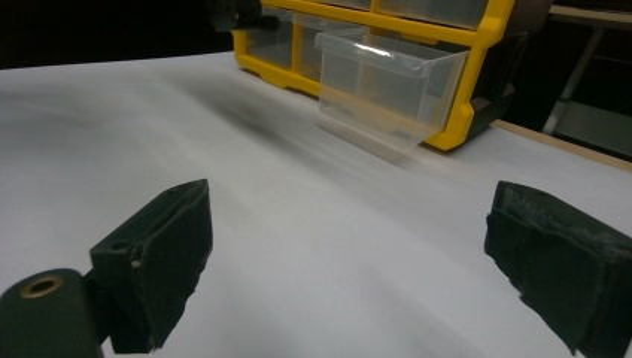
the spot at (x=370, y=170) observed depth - 0.303 metres
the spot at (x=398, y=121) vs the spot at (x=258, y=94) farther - The spot at (x=258, y=94)
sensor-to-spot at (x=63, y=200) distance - 0.232 metres
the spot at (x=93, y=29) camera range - 0.620 metres
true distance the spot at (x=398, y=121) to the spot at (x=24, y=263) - 0.279 metres
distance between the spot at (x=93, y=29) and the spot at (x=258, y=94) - 0.424 metres
